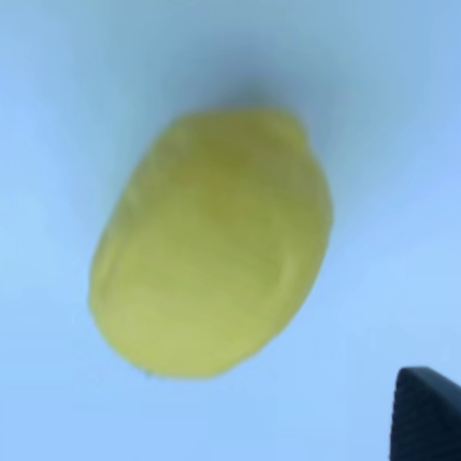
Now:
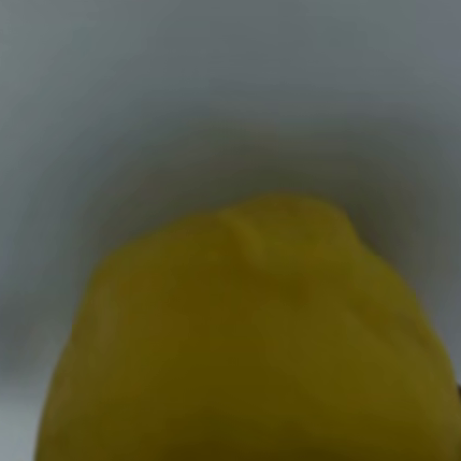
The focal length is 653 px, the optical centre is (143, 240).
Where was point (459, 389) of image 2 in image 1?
on the gripper
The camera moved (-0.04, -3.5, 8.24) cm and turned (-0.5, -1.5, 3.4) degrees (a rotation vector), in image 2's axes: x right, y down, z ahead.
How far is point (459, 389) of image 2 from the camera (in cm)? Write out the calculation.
Same point in image 1: it moves with the camera, so can't triangulate
Depth by eye: about 10.9 cm
